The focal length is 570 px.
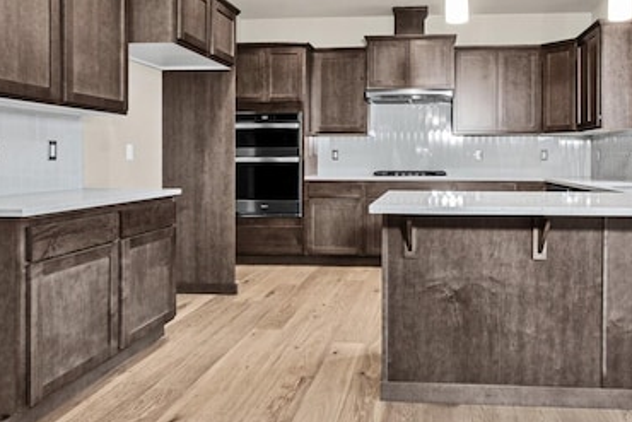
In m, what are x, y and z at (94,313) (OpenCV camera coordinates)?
(-1.01, 0.46, 2.85)

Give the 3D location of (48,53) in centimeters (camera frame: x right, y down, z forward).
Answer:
(-123, -74, 277)

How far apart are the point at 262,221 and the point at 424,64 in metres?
2.25

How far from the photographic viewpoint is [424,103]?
5.89m

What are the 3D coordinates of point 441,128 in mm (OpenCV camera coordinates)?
(1375, -896, 5996)

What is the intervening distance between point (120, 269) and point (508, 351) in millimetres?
1916

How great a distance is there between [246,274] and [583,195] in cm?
347

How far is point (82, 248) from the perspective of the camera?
2.71 m

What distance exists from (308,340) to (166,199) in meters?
1.18

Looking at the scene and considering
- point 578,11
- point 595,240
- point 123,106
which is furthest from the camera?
point 578,11

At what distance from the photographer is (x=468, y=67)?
556 centimetres

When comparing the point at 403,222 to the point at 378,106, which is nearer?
the point at 403,222

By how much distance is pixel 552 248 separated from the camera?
7.93 feet

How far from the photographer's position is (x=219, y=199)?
181 inches

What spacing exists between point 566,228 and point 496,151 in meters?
3.66

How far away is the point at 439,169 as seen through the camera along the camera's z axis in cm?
601

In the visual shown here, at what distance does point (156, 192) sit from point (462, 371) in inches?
75.7

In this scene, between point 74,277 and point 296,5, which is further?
point 296,5

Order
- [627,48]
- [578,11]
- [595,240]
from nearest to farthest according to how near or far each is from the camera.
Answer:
[595,240]
[627,48]
[578,11]

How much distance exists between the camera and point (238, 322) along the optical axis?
3.93 metres

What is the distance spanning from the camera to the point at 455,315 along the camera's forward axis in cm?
252

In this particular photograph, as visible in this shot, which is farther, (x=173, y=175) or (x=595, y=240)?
(x=173, y=175)

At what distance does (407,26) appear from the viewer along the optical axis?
5.54 m
